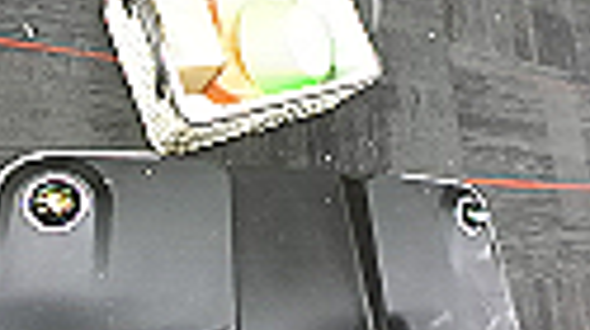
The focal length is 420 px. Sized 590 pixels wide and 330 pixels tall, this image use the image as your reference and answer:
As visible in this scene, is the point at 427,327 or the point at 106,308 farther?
the point at 427,327

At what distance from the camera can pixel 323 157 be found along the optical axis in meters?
0.880

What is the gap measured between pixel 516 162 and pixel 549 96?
305mm

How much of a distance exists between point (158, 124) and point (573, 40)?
144.9 centimetres

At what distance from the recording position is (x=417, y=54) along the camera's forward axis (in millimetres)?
1082

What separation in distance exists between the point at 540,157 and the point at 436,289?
85.3 cm

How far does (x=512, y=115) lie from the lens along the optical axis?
1204 mm

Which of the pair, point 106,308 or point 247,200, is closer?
point 106,308

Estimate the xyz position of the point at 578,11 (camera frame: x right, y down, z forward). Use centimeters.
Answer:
(99.4, -53.9, 150.3)

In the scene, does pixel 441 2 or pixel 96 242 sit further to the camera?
pixel 441 2

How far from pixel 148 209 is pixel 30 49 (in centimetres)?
42.3

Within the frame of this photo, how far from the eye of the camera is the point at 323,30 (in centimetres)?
78.8

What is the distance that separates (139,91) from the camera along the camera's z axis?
0.692 meters

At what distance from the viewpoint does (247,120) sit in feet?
2.260

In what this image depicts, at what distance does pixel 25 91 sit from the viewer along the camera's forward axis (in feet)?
2.119

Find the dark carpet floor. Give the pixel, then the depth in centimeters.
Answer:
(2, 91), 63.1 centimeters

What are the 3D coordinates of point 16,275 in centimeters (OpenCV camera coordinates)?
(-24.2, 9.6, 35.9)

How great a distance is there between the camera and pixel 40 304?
36.1 cm
